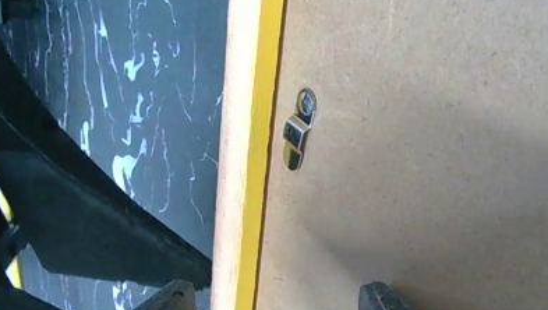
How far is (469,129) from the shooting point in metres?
0.12

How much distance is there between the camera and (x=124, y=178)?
0.997 feet

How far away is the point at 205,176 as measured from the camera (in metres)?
0.23

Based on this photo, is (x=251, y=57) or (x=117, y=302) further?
(x=117, y=302)

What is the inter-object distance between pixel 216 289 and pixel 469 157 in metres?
0.10

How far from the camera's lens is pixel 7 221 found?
233 mm

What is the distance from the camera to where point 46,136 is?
212 mm

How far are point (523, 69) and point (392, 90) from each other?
33 millimetres

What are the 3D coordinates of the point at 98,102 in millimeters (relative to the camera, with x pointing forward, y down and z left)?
(318, -26, 89)

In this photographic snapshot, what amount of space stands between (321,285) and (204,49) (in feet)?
0.33

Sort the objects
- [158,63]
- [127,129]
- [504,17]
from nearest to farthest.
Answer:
[504,17], [158,63], [127,129]

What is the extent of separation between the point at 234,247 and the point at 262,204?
0.058 ft

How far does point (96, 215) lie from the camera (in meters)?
0.22

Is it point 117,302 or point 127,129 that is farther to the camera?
point 117,302

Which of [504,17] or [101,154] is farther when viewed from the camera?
[101,154]

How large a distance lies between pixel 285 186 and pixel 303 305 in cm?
3.6

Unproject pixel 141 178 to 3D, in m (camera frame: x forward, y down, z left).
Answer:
(0.286, 0.011, 0.061)

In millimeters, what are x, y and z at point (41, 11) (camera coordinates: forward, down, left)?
(371, -82, 136)

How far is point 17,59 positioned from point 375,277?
358mm

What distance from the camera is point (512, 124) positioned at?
4.54 inches

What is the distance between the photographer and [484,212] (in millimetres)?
122

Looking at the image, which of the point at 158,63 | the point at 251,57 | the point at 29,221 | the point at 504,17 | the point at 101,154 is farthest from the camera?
the point at 101,154

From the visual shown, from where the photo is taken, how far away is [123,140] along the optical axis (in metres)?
0.30
